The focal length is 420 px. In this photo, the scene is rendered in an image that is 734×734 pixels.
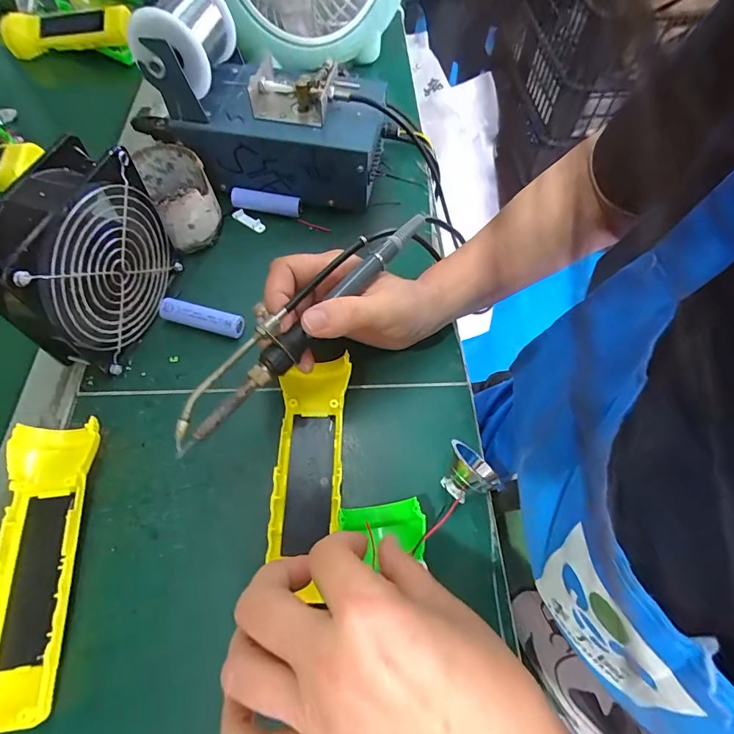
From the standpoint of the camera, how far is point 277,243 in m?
0.407

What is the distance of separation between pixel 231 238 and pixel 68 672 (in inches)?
13.15

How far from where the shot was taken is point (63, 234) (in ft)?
0.794

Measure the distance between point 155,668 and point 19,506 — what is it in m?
0.128

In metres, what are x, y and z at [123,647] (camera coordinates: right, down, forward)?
(-0.141, 0.162, 0.241)

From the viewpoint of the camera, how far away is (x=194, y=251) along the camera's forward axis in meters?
0.375

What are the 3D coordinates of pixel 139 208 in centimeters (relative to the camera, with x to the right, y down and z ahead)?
(-16.0, -11.2, 29.3)

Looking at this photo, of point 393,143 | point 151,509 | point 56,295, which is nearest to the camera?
point 56,295

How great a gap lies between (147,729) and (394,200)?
441 millimetres

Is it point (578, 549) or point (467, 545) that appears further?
point (467, 545)

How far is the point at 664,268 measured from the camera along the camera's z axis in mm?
172

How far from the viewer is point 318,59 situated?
1.665 ft

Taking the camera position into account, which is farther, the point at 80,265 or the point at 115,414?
the point at 115,414

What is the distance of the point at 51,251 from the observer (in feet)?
0.777

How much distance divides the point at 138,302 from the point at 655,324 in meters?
0.330

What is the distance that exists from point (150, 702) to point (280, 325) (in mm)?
222

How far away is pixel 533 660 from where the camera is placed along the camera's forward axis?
12.31 inches

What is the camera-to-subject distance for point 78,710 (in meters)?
0.225

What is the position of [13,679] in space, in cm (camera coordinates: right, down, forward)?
(-19.0, 16.8, 22.4)

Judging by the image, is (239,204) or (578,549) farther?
(239,204)

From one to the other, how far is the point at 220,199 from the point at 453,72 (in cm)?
148.0

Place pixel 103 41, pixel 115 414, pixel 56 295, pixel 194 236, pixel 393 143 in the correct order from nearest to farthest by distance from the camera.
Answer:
pixel 56 295, pixel 115 414, pixel 194 236, pixel 393 143, pixel 103 41

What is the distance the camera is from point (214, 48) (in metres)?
0.365
